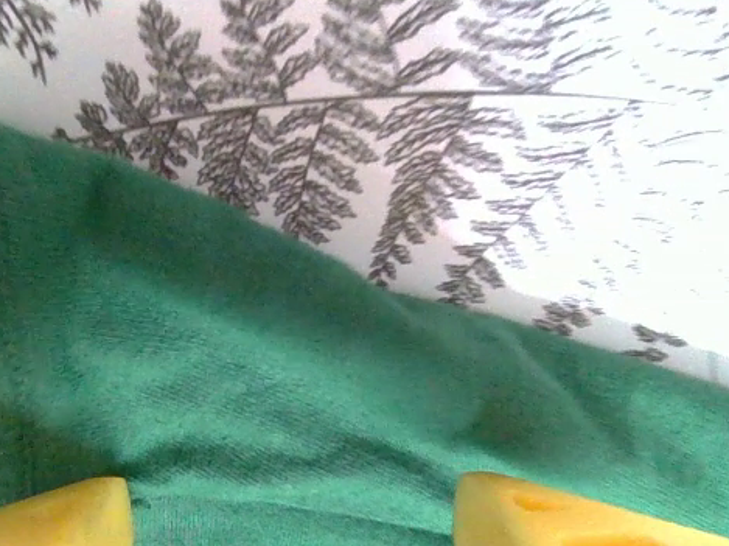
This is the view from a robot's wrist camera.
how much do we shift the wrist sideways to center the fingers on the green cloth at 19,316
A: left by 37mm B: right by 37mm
A
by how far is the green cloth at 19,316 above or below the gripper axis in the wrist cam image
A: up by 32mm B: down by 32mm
A
